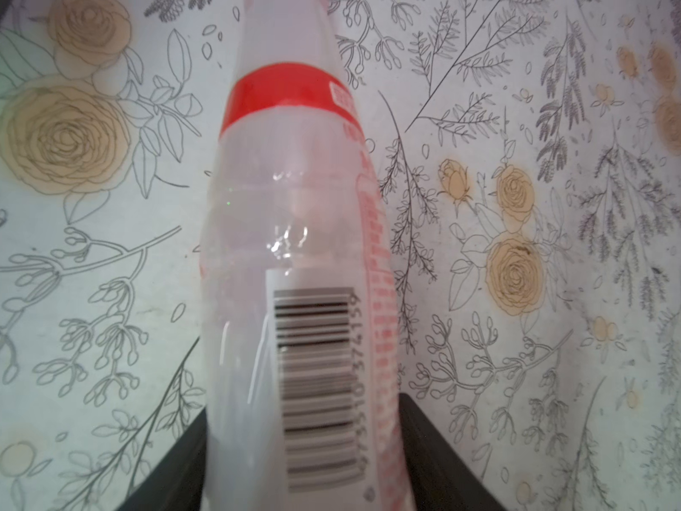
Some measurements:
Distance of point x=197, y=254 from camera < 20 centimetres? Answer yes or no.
yes
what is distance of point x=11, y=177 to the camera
8.3 centimetres
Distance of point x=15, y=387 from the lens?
8.0 centimetres
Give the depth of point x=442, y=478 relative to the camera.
6.6 centimetres
